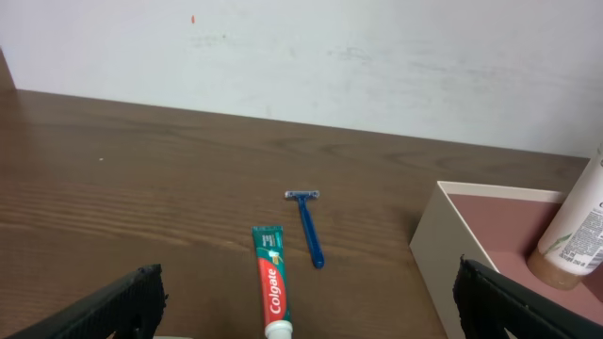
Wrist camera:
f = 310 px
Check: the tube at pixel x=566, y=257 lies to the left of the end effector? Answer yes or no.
No
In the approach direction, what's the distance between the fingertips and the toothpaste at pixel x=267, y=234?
Only counting the approach direction, the toothpaste at pixel x=267, y=234 is forward of the fingertip plane by 19.1 cm.
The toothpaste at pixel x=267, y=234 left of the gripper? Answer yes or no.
Yes
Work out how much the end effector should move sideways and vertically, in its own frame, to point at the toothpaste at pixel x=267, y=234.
The in-plane displacement from the gripper axis to the toothpaste at pixel x=267, y=234 amounts to 3.9 cm to the left and 13.3 cm down.
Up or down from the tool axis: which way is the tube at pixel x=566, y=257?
For pointing at the tube at pixel x=566, y=257, the required vertical shift in the gripper frame is down.
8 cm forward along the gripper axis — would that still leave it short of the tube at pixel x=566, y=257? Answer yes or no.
Yes
